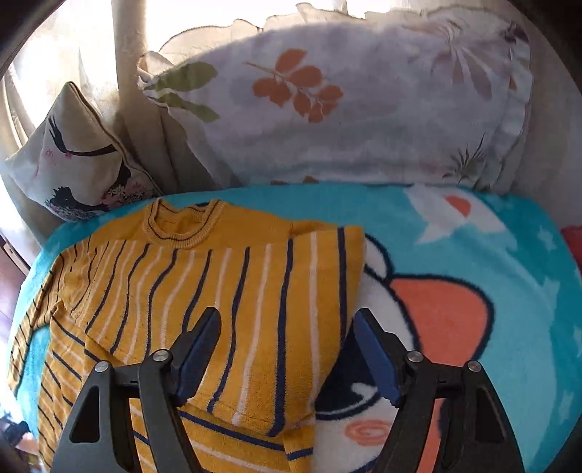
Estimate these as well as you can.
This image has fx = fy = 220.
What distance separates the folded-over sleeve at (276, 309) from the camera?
0.151 m
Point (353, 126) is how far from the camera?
0.193 m
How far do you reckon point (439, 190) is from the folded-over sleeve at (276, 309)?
0.238 m
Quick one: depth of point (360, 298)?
0.174 m
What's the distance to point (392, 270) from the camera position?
0.185 m
